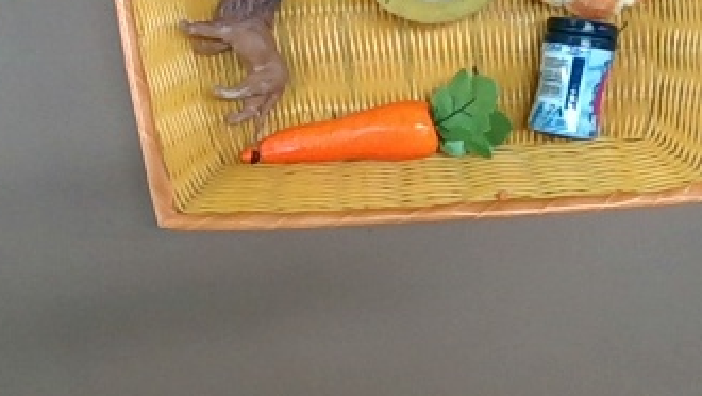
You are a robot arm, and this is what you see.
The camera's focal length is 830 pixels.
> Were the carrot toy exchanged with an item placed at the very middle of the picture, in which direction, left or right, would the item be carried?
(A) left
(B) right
B
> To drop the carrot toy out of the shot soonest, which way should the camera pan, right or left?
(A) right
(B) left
B
